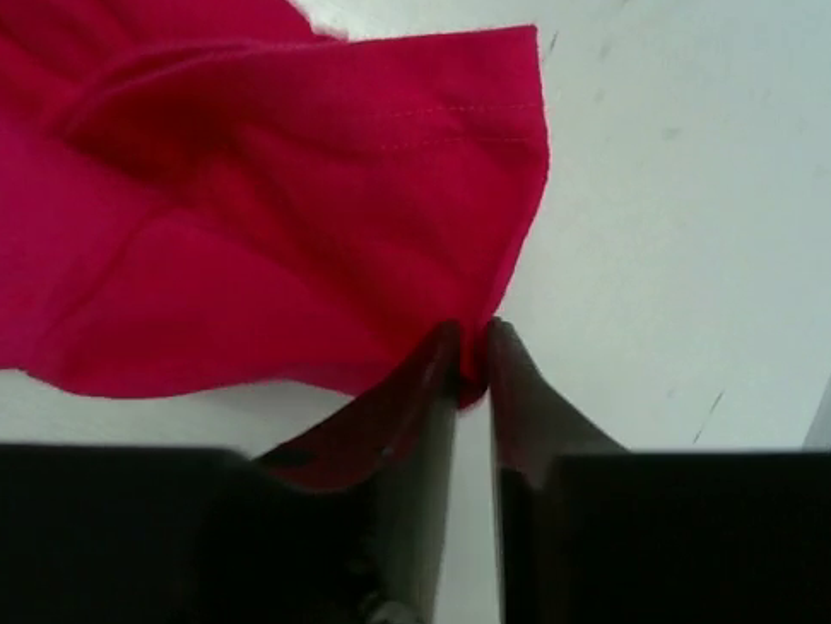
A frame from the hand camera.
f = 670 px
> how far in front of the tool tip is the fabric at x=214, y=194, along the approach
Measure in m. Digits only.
0.062
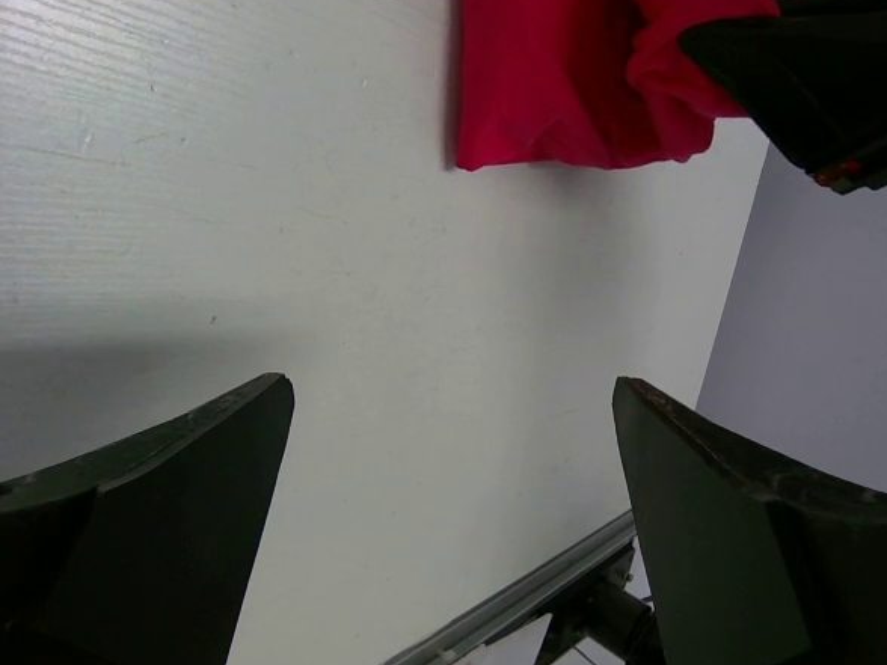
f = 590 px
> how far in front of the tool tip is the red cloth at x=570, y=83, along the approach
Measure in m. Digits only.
0.200
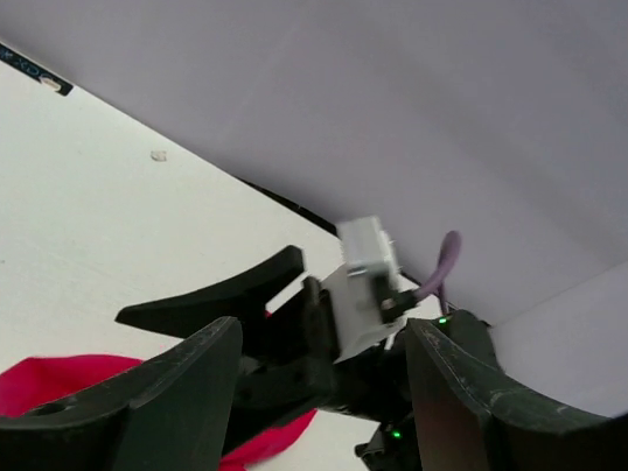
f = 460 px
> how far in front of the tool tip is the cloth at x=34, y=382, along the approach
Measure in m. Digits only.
0.120
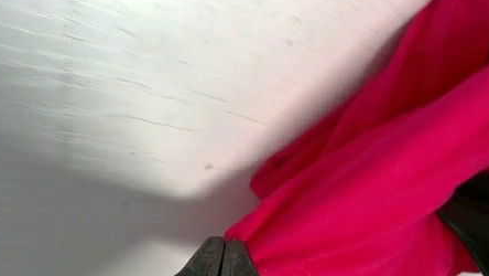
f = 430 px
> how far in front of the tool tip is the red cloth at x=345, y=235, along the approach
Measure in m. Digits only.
0.018
